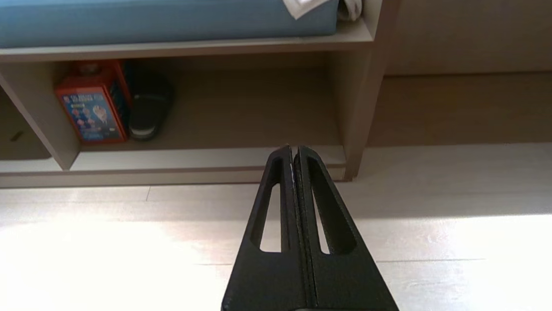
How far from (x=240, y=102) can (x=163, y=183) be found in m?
0.366

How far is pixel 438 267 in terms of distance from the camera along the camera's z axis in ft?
2.544

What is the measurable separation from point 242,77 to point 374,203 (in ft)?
2.111

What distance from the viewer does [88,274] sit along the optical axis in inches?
30.26

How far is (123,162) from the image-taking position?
0.917m

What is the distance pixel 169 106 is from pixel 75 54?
412 millimetres

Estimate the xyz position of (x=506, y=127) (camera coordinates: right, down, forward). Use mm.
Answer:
(752, -89, 1096)

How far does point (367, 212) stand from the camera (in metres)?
0.885

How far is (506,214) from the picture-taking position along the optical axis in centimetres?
87.3

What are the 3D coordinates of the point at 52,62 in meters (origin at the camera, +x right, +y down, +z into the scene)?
(-0.584, -0.244, 0.842)

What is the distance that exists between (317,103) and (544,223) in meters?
0.693

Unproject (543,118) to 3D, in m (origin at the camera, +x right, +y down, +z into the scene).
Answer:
(0.891, -0.123, 1.124)

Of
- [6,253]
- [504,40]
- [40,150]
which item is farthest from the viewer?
[504,40]

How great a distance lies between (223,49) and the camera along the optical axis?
65.7 cm

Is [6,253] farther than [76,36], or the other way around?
[6,253]

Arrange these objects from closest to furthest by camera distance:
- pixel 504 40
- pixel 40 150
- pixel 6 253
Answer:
1. pixel 6 253
2. pixel 40 150
3. pixel 504 40

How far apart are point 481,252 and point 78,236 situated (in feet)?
3.360

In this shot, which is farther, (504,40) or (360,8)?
(504,40)

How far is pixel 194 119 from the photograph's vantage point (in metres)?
1.041

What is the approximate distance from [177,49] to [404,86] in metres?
0.902

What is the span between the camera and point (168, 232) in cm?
84.7

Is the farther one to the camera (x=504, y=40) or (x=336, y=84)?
(x=504, y=40)

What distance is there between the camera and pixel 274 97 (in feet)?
3.661
